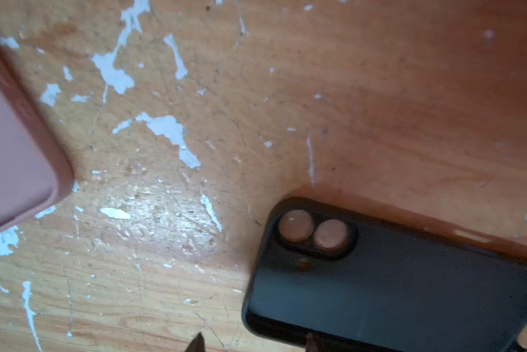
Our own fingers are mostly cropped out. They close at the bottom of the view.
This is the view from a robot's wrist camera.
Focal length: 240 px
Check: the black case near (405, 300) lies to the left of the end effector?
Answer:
No.
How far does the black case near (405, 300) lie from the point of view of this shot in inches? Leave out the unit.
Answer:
4.9
